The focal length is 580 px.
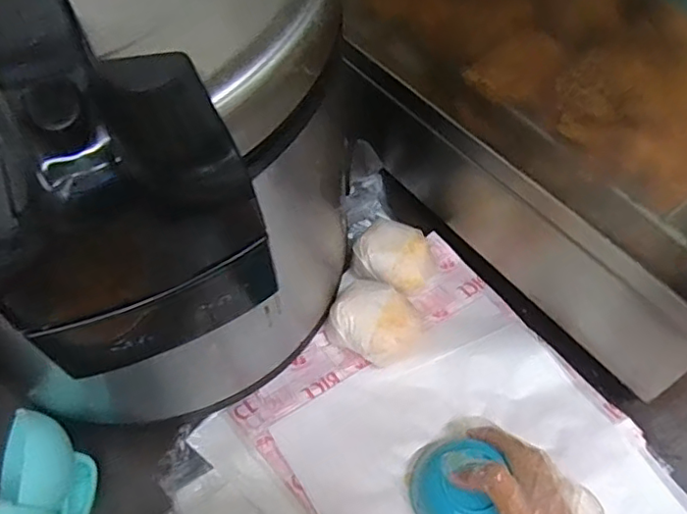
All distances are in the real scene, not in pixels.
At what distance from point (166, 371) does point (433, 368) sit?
0.787 ft

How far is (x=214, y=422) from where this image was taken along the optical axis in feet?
1.769

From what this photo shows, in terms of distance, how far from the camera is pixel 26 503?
445 mm

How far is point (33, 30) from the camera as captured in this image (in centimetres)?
21.9

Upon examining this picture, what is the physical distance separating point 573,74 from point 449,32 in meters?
0.124

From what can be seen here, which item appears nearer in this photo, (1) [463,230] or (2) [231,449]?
(2) [231,449]

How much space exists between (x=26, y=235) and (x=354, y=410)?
36.6 centimetres

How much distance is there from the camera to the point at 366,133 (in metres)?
0.633

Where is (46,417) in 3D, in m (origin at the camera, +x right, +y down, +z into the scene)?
(-0.249, 0.135, 0.490)

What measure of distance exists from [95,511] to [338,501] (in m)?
0.206

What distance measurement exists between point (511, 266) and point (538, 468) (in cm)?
19.9

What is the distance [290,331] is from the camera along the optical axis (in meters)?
0.539

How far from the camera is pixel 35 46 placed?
216 mm

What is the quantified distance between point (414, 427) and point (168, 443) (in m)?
0.222

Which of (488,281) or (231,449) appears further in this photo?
(488,281)

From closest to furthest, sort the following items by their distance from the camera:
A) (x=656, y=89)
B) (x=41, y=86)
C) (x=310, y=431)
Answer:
(x=41, y=86), (x=656, y=89), (x=310, y=431)

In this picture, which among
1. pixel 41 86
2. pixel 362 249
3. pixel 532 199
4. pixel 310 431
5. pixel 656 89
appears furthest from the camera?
pixel 362 249

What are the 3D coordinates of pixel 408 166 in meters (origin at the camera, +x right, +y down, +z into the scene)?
(0.071, -0.098, 0.631)

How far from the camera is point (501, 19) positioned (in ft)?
1.506

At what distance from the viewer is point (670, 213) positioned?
0.407 m

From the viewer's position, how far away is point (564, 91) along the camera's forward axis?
0.394m

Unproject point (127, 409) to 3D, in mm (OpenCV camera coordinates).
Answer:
(-182, 128, 490)
